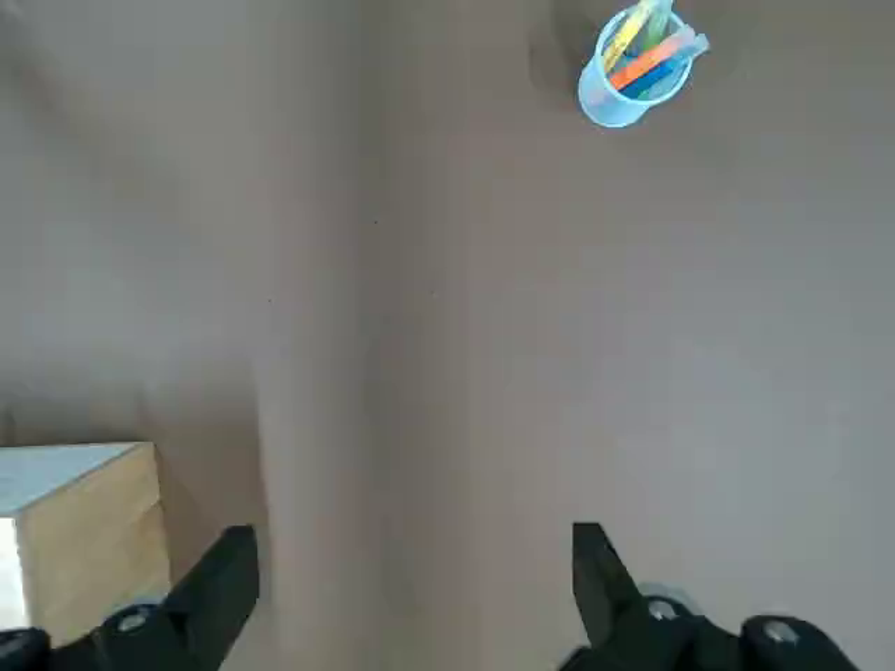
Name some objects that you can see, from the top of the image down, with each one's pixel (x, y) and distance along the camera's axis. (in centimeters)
- yellow marker: [631, 21], 49.8 cm
- green marker: [655, 32], 50.3 cm
- orange marker: [650, 59], 51.0 cm
- blue marker: [639, 88], 54.5 cm
- light blue cup: [606, 106], 55.5 cm
- wooden box: [83, 538], 53.2 cm

